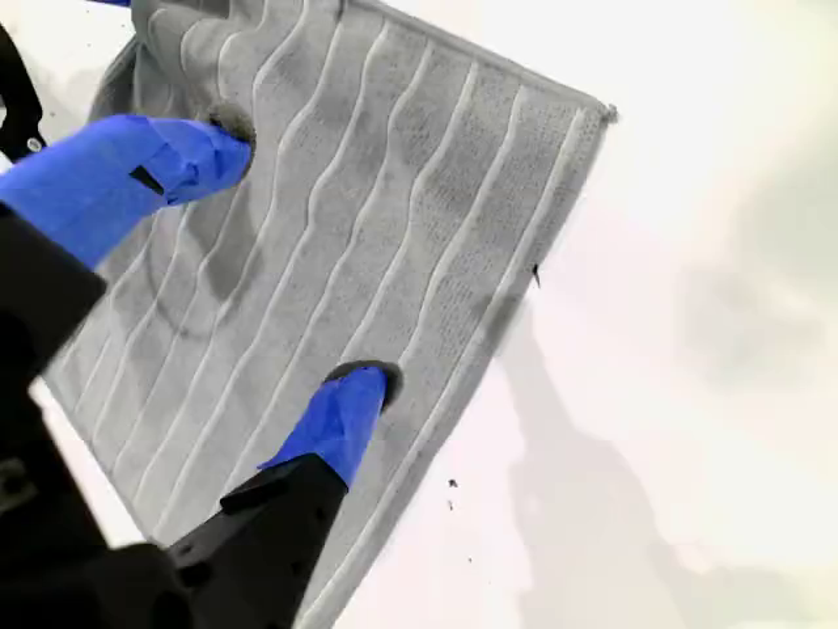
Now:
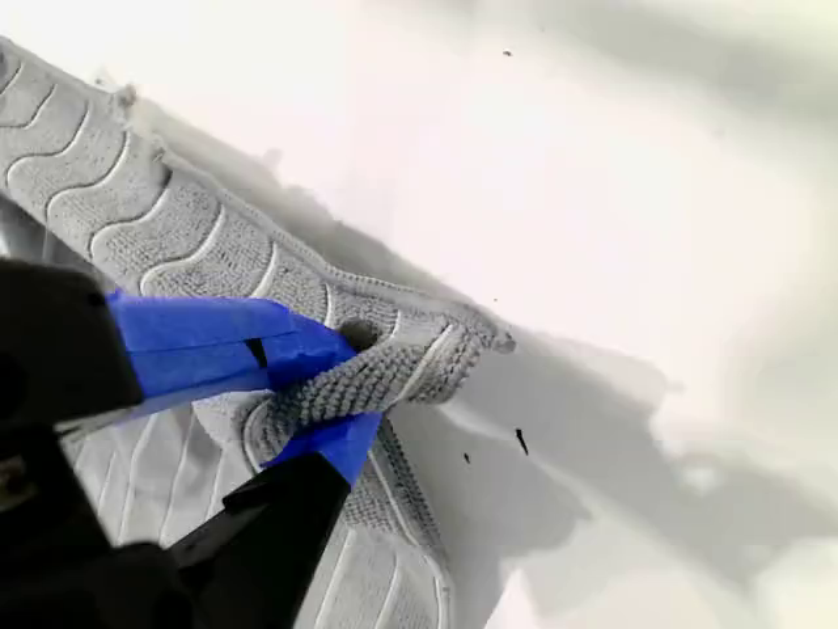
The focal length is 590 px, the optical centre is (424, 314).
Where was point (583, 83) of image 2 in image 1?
out of view
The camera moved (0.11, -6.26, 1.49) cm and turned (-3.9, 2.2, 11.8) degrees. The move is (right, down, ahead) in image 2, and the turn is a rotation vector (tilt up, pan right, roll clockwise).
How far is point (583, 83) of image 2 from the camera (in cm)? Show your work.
Match in image 1: out of view, so can't triangulate
Depth by eye ≈ 15.1 cm
